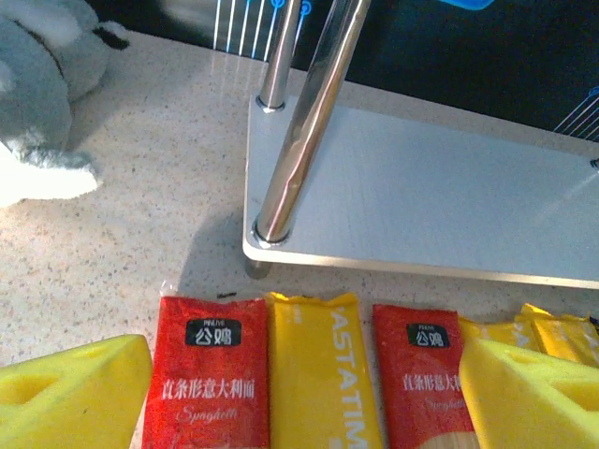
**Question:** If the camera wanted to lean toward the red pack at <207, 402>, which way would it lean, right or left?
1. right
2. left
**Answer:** 2

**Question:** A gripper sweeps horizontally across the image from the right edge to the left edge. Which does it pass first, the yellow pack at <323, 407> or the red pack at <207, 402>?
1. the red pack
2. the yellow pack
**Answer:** 2

